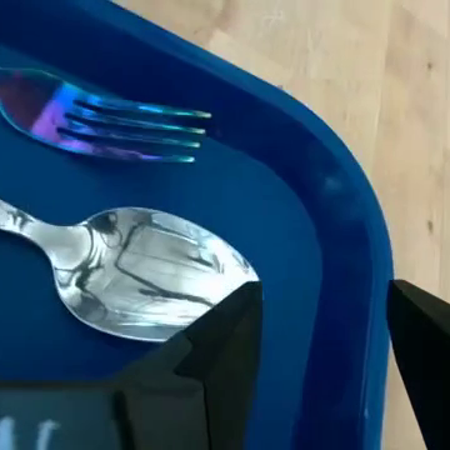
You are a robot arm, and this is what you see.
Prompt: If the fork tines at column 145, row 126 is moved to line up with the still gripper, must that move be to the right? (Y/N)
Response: Y

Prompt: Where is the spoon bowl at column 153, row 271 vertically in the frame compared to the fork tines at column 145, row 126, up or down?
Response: down

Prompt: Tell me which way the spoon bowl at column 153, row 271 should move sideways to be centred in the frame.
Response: right

